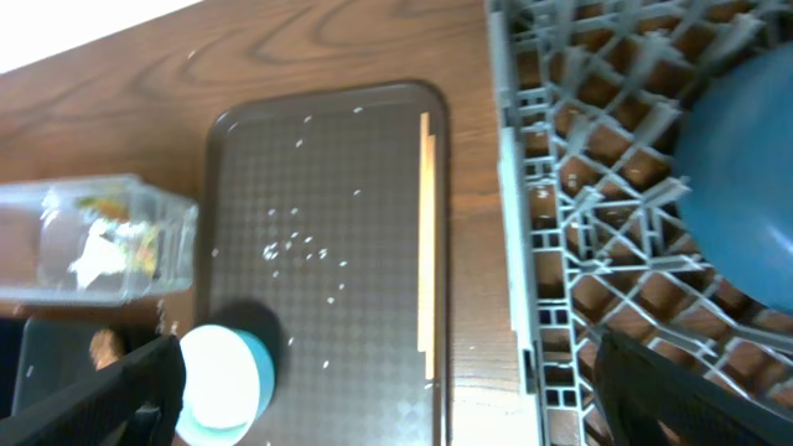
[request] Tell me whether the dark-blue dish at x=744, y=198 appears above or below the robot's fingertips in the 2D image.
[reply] above
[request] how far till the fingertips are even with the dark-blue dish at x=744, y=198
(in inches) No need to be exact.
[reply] 6
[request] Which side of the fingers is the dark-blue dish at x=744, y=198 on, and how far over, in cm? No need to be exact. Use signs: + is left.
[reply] -22
